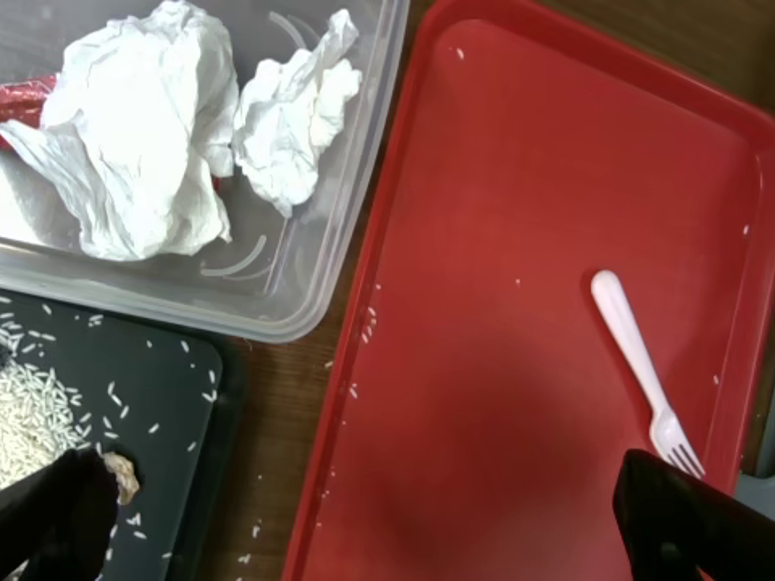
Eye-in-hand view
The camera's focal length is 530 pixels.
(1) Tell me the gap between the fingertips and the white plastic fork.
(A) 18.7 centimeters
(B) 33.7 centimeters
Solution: B
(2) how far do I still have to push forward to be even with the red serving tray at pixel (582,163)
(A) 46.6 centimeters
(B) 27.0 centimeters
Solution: B
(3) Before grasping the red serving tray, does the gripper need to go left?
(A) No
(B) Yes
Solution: A
